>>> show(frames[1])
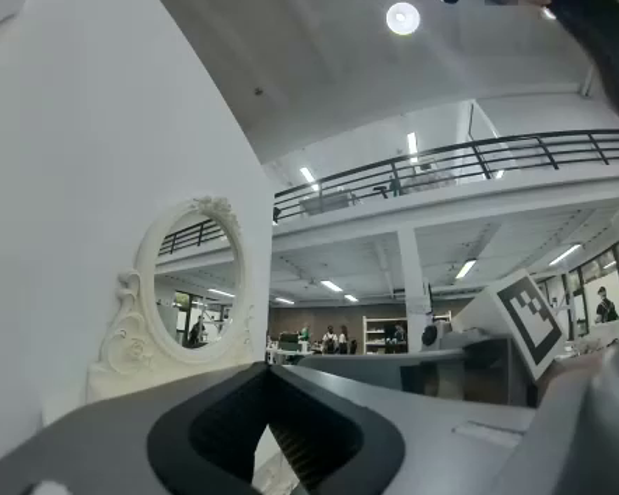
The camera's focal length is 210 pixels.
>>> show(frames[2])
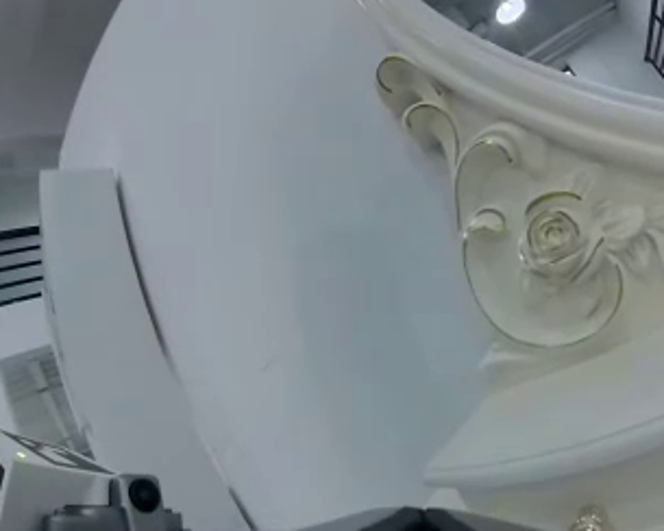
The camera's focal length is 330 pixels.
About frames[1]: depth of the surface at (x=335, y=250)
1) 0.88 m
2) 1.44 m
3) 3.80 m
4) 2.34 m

3

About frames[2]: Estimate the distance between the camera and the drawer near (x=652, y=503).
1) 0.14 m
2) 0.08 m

2

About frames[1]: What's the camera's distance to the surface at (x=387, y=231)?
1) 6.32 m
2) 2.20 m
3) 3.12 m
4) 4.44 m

3

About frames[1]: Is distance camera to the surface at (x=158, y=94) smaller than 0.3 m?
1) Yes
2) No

2

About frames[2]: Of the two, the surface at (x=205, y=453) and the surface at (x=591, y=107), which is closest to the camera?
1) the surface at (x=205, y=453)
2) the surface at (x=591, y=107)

2

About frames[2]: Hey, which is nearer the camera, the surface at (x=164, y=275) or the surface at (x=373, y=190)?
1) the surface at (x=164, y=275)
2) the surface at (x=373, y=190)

2

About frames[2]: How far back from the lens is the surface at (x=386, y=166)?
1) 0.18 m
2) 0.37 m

2

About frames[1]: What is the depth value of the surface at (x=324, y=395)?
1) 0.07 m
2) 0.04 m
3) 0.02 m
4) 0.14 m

1

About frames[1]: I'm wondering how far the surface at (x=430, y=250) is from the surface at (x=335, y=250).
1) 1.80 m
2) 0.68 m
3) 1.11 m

1

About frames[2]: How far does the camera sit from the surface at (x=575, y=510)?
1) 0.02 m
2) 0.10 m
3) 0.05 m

2

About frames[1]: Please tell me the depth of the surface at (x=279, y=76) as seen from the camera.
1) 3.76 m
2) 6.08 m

1

